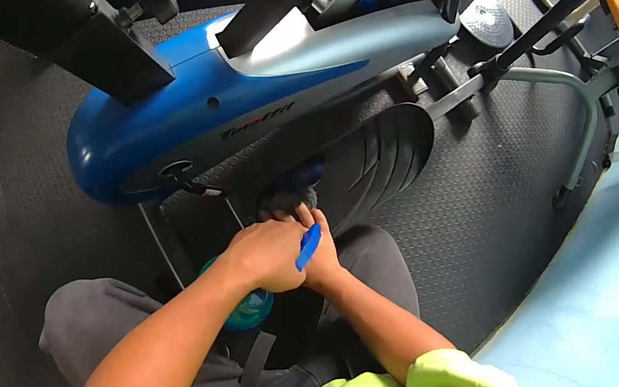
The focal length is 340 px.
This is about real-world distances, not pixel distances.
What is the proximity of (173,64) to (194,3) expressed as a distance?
7.8 cm

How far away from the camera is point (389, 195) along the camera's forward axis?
58.6 centimetres

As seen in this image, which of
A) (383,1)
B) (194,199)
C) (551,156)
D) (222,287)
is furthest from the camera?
(551,156)

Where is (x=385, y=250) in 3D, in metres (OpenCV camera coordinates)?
(0.135, 0.103, 0.588)

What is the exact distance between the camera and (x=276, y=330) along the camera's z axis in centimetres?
60.5

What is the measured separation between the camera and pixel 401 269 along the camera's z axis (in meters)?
0.578

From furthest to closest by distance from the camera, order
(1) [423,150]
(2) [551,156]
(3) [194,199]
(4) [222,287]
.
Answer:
(2) [551,156] > (3) [194,199] > (1) [423,150] > (4) [222,287]

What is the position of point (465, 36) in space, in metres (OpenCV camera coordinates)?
(0.462, -0.445, 0.833)

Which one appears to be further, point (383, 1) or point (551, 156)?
point (551, 156)

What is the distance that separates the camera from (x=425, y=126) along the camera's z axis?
1.909 ft

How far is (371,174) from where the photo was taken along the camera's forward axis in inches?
23.10

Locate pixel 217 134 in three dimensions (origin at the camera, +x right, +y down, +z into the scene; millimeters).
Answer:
(-119, -76, 420)

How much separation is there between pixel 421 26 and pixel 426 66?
0.334 m

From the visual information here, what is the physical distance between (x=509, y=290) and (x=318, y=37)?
83.0 cm

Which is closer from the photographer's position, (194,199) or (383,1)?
(383,1)

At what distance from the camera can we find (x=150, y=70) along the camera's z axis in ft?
0.951

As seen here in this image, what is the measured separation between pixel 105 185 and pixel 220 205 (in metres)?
0.321

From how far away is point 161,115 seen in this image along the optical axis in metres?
0.338

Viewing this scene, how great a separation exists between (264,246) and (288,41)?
0.759ft

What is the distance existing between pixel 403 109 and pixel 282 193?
0.865 ft

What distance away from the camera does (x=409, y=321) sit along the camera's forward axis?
399mm

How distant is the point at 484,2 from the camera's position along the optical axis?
2.848ft

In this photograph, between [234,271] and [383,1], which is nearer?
[234,271]
